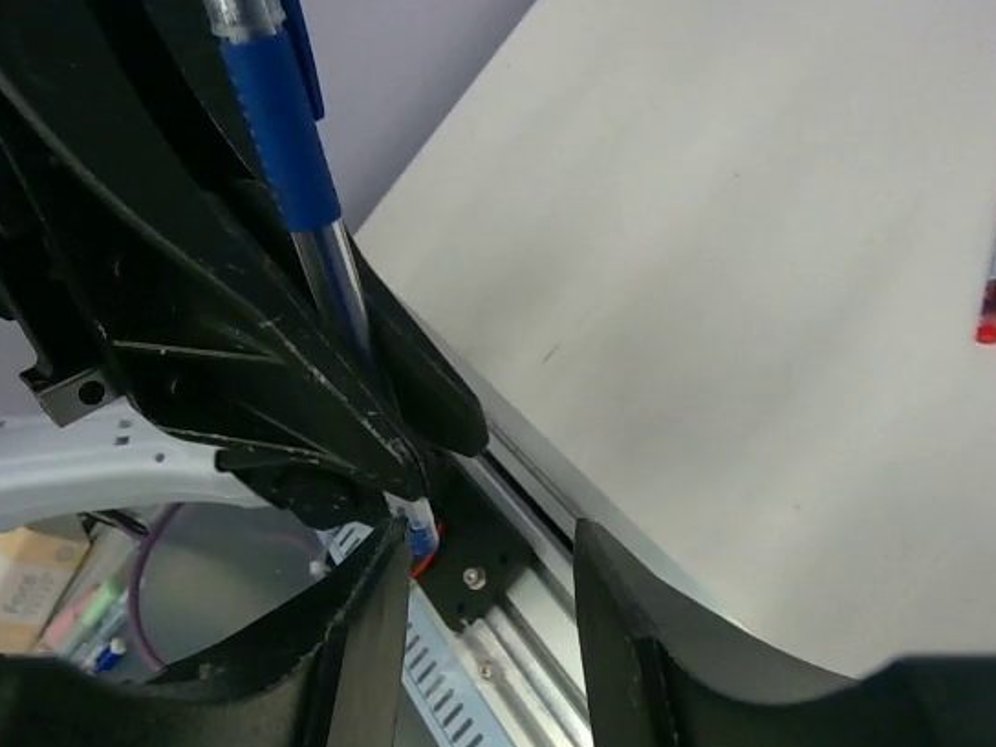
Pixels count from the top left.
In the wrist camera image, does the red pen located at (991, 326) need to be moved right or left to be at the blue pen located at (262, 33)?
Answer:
left
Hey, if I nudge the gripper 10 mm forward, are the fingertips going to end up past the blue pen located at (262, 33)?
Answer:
no
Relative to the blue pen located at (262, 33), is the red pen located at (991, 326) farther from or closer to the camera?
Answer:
farther
